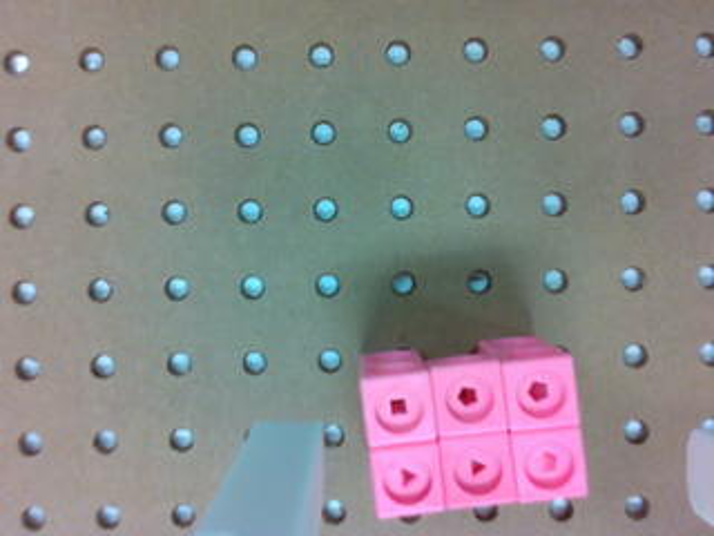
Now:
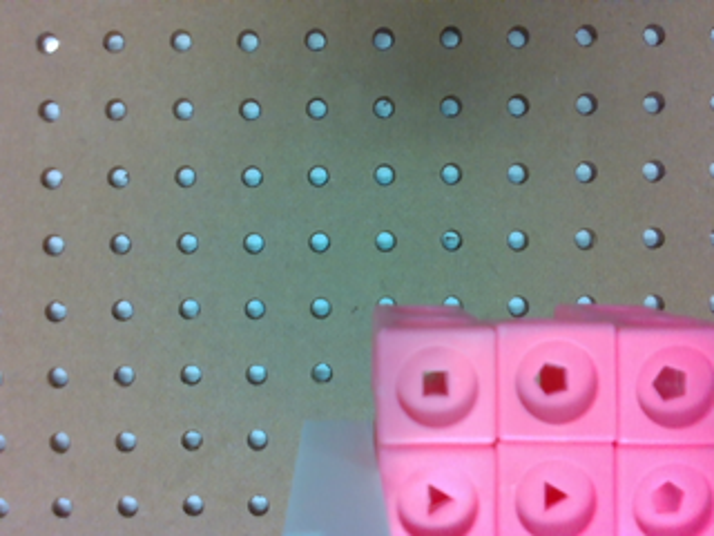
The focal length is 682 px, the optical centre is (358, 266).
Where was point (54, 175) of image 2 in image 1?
[24, 212]
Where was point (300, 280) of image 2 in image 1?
[305, 329]
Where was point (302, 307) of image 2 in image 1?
[308, 360]
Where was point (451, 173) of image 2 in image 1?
[478, 204]
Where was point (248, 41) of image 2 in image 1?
[244, 57]
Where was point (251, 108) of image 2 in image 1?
[248, 133]
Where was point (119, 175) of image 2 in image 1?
[98, 211]
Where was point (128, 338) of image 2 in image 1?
[109, 398]
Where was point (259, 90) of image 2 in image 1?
[258, 113]
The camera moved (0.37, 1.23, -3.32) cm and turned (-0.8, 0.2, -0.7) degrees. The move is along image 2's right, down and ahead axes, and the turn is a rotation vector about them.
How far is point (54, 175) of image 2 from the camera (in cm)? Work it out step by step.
Match in image 1: (24, 212)
Lens distortion: small
Without the rotation = (24, 212) rotated by (0.8, -0.2, 0.7) degrees = (21, 198)
Shift in x = 21 − 54 = -33 px
Pixels from centre = 21 − 358 = -337 px
Depth = (focal length × move right − pixels from centre × move ahead) / shift = (682 × 0.37 − (-337) × (-3.32)) / (-33) = (252.34 − 1118.84) / (-33) = -866.5 / (-33) = 26.3 cm
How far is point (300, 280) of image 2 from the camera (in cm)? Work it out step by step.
Match in image 1: (305, 329)
Lens distortion: small
Without the rotation = (305, 329) rotated by (0.8, -0.2, 0.7) degrees = (302, 319)
Shift in y = 319 − 280 = 39 px
Pixels from centre = 319 − 266 = 53 px
Depth = (focal length × move down − pixels from centre × move ahead) / shift = (682 × 1.23 − 53 × (-3.32)) / 39 = (838.86 − (-175.96)) / 39 = 1014.82 / 39 = 26.0 cm
